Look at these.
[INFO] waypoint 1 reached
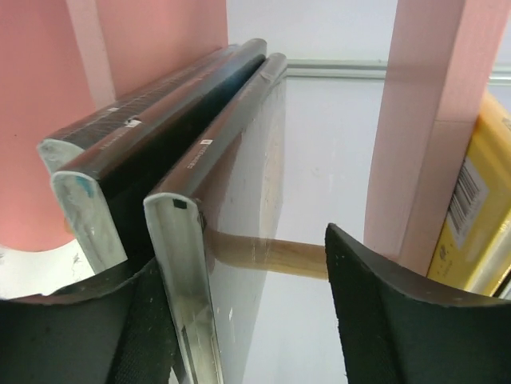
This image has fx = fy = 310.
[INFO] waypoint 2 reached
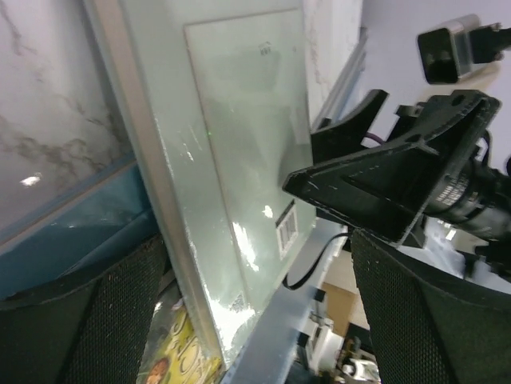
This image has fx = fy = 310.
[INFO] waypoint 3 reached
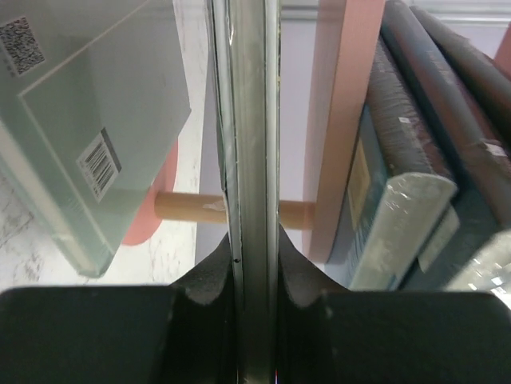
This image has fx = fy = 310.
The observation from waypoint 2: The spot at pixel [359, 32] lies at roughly 20.2 in from the camera.
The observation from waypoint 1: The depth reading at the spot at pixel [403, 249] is 6.3 in.
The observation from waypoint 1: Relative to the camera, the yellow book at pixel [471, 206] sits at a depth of 4.9 in.
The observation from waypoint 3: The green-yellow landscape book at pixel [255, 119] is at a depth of 2.8 in.
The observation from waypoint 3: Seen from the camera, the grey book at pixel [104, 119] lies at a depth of 7.5 in.
